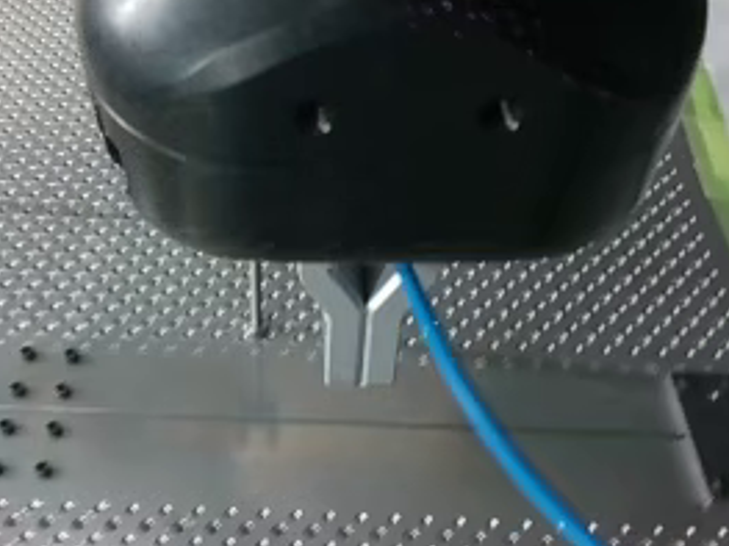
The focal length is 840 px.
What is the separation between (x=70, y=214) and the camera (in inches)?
26.38

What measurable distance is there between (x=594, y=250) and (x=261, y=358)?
0.938 feet

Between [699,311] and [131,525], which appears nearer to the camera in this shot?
[131,525]

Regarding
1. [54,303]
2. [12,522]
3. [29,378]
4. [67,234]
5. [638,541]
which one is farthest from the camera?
[67,234]

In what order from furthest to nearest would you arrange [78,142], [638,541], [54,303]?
[78,142], [54,303], [638,541]

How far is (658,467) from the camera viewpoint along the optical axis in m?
0.557

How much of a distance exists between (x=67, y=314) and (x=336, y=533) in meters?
0.256

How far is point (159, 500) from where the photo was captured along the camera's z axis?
50.6 centimetres

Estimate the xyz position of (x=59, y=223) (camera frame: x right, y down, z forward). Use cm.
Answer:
(-24.5, -4.0, 66.2)

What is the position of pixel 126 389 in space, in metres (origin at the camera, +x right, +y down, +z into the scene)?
(-0.162, 0.079, 0.559)

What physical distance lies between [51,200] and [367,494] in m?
0.361

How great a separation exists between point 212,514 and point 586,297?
0.328m

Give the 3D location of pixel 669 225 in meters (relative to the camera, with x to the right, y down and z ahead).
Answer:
(0.248, -0.038, 0.718)

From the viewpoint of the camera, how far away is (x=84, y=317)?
598 mm

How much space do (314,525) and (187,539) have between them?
77 millimetres

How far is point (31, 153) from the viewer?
71.5 cm

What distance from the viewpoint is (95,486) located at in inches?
20.00

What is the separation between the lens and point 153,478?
0.516m

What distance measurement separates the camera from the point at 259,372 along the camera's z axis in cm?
58.0

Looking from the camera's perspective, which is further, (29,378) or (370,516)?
(29,378)

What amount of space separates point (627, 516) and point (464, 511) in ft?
0.331

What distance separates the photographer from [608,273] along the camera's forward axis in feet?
2.214

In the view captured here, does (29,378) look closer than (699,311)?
Yes
